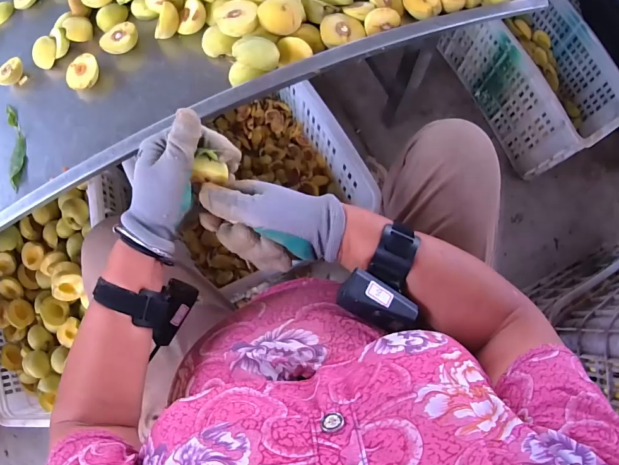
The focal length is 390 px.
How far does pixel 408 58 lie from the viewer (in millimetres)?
672

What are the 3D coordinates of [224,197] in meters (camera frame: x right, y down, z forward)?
(-0.076, -0.032, 0.343)

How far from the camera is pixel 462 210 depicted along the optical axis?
41.8 centimetres

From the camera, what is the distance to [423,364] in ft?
0.830

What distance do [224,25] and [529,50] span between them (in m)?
0.821

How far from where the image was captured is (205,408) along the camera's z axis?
0.794 ft

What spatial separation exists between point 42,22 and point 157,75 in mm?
348

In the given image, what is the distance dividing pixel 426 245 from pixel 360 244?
0.206 feet

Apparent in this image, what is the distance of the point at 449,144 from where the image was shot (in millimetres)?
435

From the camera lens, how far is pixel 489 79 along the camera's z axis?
2.989ft

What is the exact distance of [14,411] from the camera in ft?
1.853

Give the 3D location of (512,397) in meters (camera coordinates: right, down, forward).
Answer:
(0.153, 0.110, 0.233)

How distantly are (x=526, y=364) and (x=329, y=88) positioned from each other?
2.811ft

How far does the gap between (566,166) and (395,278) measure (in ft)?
3.438

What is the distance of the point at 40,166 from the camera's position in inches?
19.17

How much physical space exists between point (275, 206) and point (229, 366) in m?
0.146

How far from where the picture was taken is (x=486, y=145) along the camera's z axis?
429mm

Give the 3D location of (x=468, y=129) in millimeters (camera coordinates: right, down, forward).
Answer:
(199, -123, 434)
